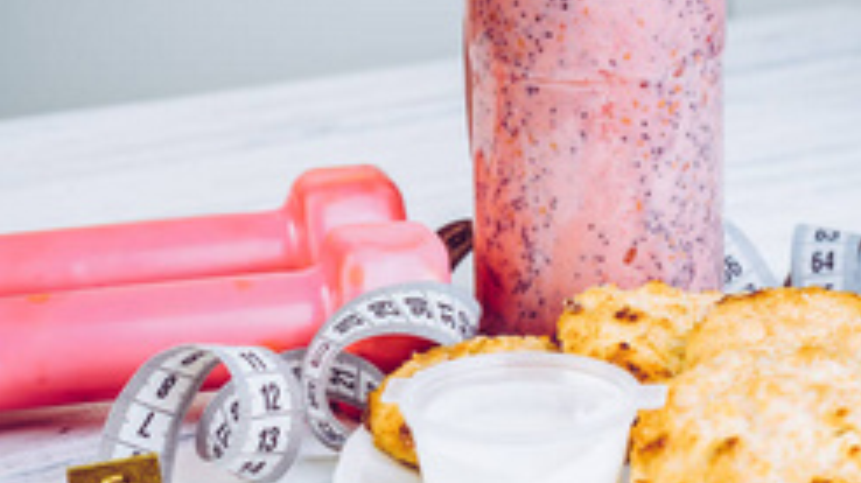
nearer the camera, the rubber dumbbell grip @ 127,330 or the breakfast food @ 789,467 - the breakfast food
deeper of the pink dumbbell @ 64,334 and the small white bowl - the pink dumbbell
